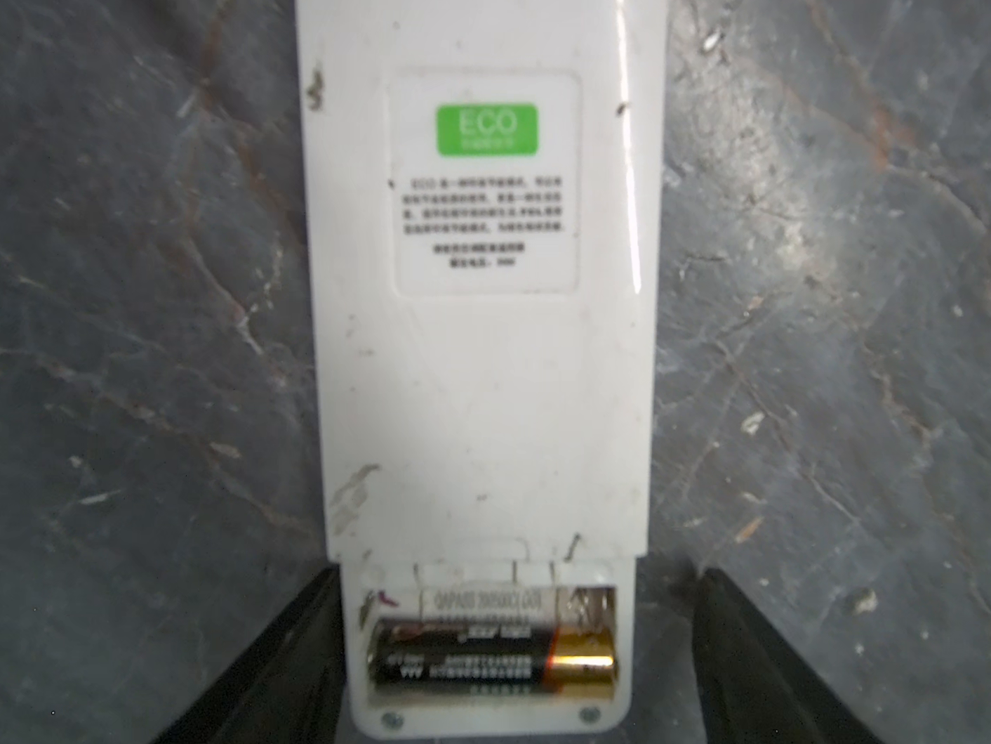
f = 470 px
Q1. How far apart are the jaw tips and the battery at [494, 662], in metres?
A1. Estimated at 0.011 m.

